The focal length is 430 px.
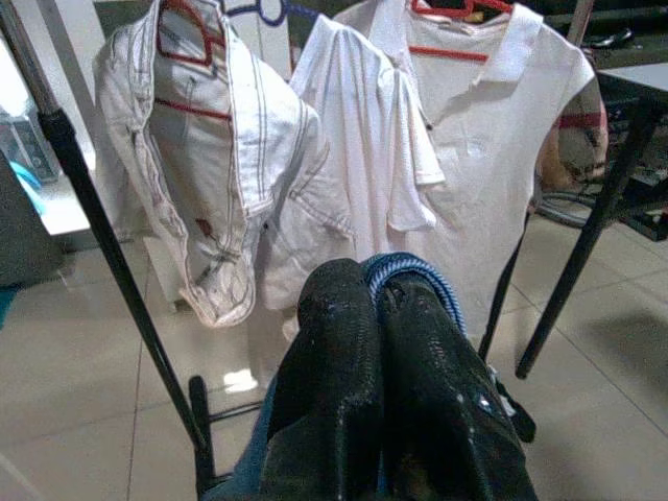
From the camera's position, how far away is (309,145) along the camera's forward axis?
18.31 inches

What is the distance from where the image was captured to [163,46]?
454 mm

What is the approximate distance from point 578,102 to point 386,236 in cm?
27.6

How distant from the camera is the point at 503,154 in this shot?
57.2 cm

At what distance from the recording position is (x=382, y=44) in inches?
21.91

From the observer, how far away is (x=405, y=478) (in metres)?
0.062

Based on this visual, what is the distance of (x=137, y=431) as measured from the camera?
37.61 inches

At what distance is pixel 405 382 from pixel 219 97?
45.6 centimetres

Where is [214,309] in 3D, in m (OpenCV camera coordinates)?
(-0.159, 0.074, 0.548)

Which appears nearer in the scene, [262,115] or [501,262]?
[262,115]

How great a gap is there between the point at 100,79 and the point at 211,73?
0.162 metres

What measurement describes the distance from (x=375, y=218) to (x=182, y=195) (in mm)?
241

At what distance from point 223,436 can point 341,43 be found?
83.6cm

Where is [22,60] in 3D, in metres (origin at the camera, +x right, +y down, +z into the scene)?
(-0.299, -0.182, 0.404)

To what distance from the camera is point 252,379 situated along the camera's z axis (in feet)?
3.515

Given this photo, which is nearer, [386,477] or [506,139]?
[386,477]

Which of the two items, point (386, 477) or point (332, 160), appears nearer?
point (386, 477)

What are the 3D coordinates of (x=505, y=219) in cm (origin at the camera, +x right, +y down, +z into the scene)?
(24.5, -4.6, 62.5)

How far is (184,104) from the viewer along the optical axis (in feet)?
1.553

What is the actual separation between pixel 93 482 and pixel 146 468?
0.332 feet

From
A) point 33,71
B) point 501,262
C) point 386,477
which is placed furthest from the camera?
point 501,262

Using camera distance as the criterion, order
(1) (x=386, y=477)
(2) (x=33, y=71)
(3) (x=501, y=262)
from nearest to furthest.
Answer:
(1) (x=386, y=477) < (2) (x=33, y=71) < (3) (x=501, y=262)

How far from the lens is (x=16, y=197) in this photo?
3.743 feet
